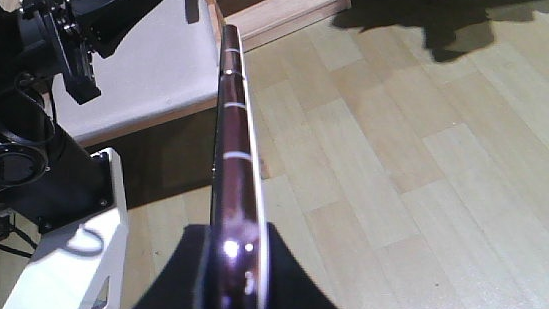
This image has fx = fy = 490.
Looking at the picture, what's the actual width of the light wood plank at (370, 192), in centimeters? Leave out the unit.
11.9
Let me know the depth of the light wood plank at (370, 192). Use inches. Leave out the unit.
51.7
